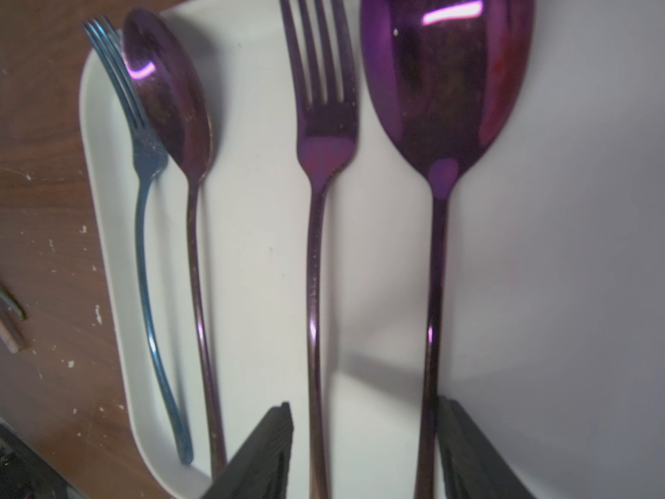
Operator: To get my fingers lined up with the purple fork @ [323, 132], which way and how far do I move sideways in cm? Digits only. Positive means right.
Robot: -0.9
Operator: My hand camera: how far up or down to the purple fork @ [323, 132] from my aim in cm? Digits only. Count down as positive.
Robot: -8.0
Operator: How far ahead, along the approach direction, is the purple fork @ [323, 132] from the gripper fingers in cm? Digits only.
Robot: 3.6
